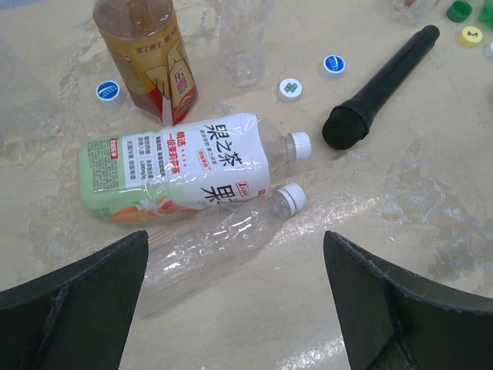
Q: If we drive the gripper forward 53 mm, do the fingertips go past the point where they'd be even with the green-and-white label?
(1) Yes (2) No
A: 2
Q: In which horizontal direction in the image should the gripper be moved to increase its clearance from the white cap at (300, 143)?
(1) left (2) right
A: 1
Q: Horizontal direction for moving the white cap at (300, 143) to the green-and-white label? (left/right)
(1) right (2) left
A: 2
